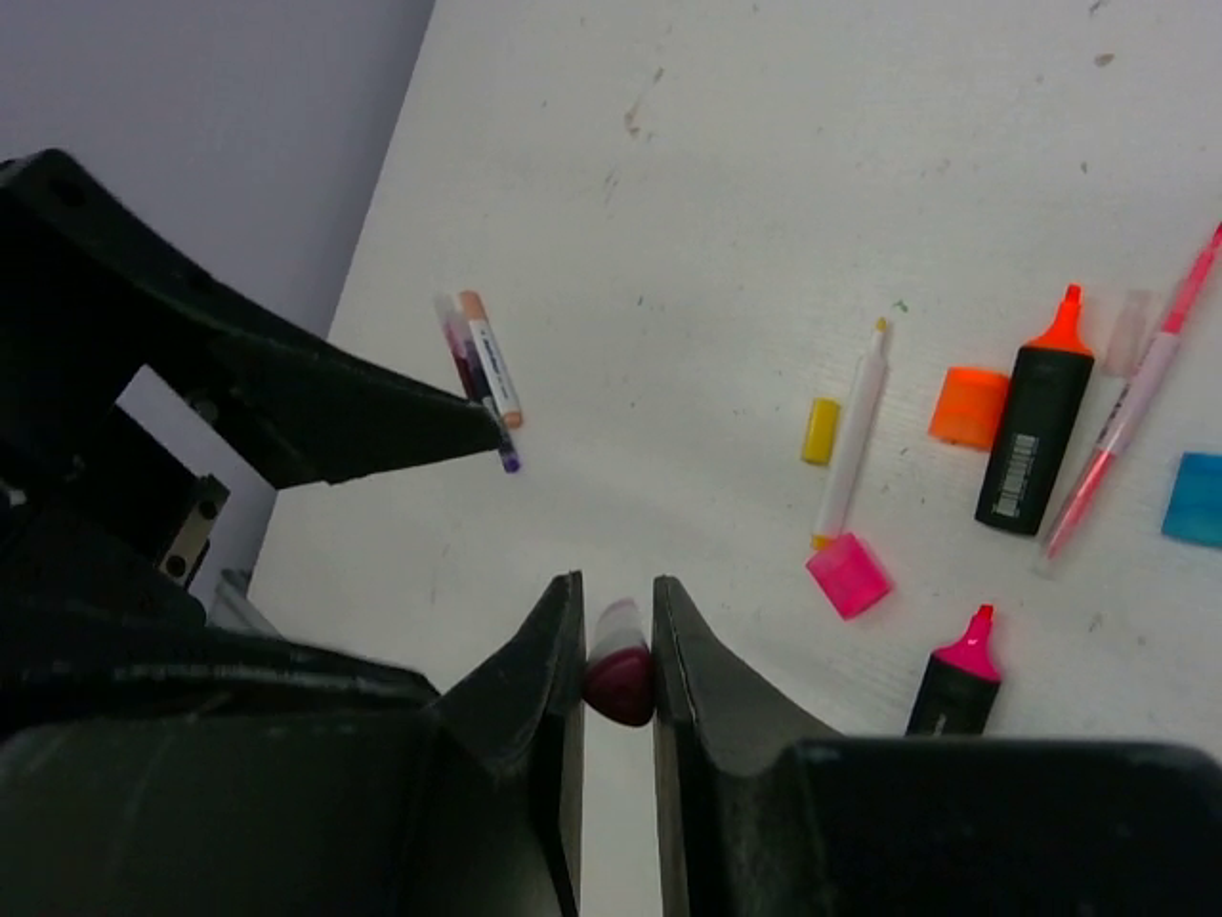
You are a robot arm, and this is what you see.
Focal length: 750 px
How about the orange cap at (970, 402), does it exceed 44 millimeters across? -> no
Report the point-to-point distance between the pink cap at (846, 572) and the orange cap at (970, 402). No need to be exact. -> 89 millimeters
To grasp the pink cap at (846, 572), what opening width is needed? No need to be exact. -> 27 millimeters
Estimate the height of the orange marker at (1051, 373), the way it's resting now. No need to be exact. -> 16 millimeters
